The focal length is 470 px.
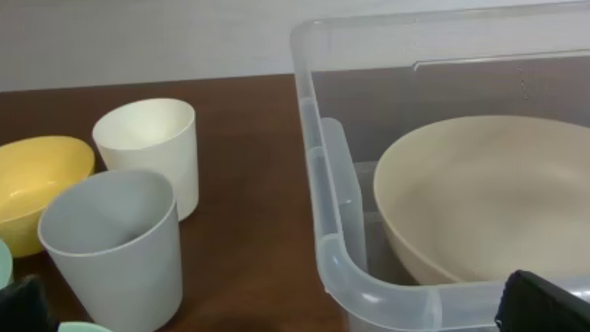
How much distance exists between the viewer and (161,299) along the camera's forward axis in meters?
0.287

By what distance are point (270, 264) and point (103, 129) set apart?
0.522 feet

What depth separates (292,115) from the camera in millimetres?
524

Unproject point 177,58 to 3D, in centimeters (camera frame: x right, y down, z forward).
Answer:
(-15.6, -14.3, 61.5)

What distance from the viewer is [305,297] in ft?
1.029

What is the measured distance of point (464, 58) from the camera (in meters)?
0.377

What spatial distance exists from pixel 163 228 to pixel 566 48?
33.7 centimetres

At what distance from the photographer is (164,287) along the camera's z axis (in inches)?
11.14

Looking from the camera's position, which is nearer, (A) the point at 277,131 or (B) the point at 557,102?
(B) the point at 557,102

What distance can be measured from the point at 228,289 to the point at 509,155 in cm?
23.0

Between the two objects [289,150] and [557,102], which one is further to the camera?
[289,150]

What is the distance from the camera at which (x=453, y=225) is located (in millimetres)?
327

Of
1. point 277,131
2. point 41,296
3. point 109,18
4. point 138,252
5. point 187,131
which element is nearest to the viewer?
point 41,296

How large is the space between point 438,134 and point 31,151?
35.0cm

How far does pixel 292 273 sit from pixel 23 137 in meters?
0.380

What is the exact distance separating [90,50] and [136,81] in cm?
7.2

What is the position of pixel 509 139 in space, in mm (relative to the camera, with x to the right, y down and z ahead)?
(163, -20, 362)

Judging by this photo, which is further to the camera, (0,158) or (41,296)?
(0,158)

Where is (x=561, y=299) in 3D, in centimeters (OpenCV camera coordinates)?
(4.5, 2.2, 8.1)

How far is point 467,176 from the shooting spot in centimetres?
35.9

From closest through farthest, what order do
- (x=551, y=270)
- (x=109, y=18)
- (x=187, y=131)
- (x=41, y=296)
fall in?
(x=41, y=296), (x=551, y=270), (x=187, y=131), (x=109, y=18)

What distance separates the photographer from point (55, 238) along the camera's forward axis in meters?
0.263

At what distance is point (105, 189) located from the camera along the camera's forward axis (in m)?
0.293
